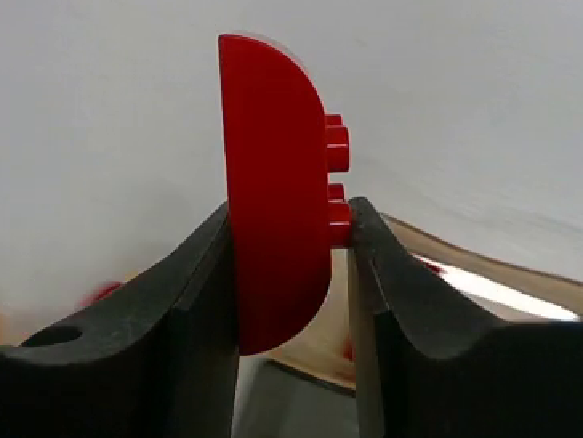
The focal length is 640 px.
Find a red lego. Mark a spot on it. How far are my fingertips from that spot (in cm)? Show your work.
Where the fingertips would meet: at (298, 213), depth ≈ 14.9 cm
Red lego: at (274, 191), depth ≈ 12.2 cm
Ahead = object depth - fingertip depth = 12.2 - 14.9 = -2.7 cm
Right of the fingertips ≈ -0.4 cm
Down from the fingertips ≈ -0.8 cm
Total distance = √(ahead² + right² + down²) = √((-2.7)² + (-0.4)² + (-0.8)²) = 2.8 cm
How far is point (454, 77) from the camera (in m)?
0.38
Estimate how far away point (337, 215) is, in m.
0.13
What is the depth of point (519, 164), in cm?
36.3
